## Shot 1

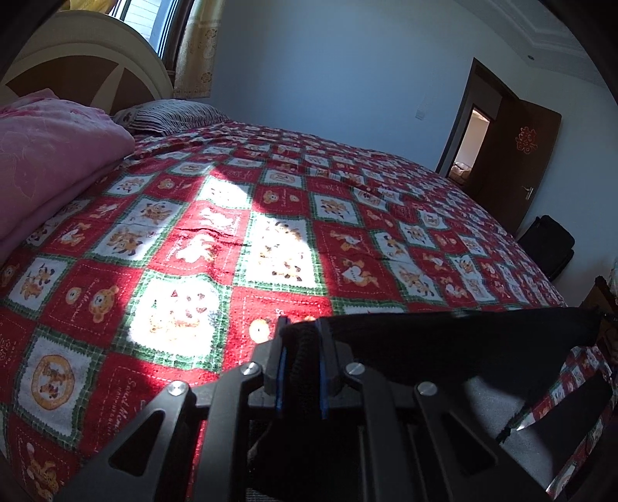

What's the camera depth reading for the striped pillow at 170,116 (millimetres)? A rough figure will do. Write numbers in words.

Six hundred sixty-seven millimetres.

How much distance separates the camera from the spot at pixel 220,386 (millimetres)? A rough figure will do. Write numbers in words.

Sixty-five millimetres.

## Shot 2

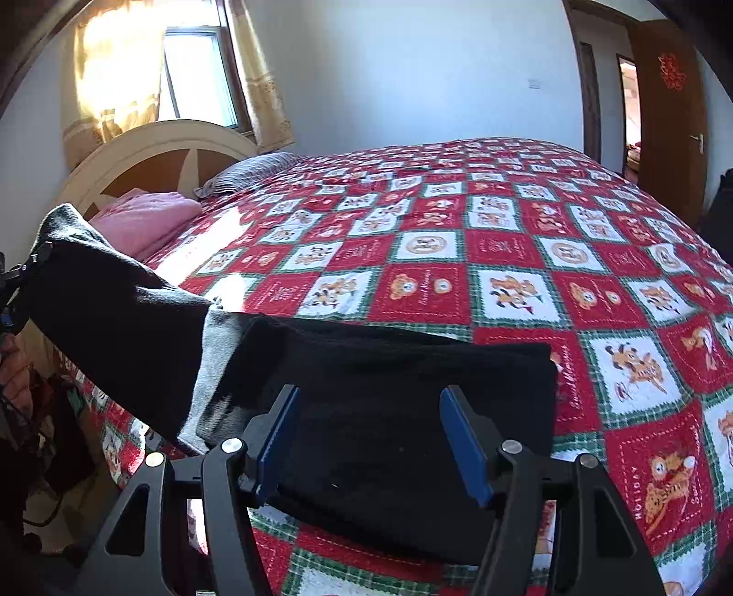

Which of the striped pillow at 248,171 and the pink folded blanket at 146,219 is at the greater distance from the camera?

The striped pillow.

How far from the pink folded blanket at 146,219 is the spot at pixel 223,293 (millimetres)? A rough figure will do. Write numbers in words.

Six hundred forty-eight millimetres.

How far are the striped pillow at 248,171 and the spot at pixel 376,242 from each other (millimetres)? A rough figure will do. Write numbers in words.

One thousand one hundred sixty-three millimetres.

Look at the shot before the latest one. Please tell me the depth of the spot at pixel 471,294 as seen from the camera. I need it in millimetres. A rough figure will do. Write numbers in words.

Three hundred twenty-nine millimetres.

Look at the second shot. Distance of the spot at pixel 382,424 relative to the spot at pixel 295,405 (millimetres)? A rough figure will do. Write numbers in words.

Seventy-nine millimetres.

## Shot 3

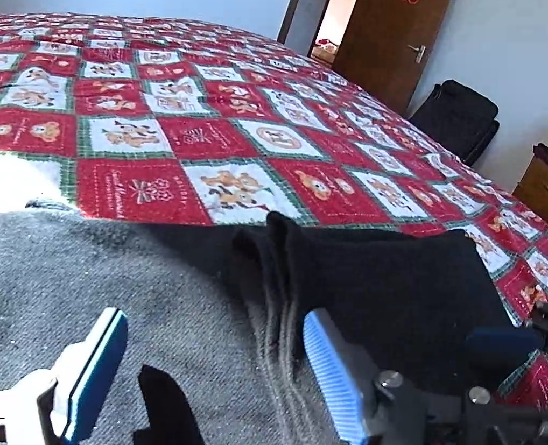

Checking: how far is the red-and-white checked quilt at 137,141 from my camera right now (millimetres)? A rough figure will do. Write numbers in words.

Two hundred sixty-eight millimetres.

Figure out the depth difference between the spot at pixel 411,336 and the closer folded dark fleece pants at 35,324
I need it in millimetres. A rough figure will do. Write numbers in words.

Seventy-two millimetres.

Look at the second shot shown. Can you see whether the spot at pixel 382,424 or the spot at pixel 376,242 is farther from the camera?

The spot at pixel 376,242.

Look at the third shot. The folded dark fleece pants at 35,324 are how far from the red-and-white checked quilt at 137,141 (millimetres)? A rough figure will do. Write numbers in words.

Two hundred four millimetres.

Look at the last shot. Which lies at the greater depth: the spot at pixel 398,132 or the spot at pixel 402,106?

The spot at pixel 402,106.

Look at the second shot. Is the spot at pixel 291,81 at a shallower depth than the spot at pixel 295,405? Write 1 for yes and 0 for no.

0

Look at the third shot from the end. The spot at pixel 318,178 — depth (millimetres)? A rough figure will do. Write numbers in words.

Five hundred eight millimetres.

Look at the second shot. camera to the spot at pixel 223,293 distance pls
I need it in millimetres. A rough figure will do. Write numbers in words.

Three hundred fifty-four millimetres.

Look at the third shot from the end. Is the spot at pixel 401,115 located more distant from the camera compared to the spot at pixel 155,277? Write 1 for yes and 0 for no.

1

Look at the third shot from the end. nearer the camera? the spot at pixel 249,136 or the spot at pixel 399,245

The spot at pixel 399,245.

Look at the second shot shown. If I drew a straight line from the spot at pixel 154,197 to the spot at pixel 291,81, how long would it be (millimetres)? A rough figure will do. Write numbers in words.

One thousand eight hundred ninety-two millimetres.

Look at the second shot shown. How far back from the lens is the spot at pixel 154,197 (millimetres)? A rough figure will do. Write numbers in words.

Seven hundred thirty-one millimetres.

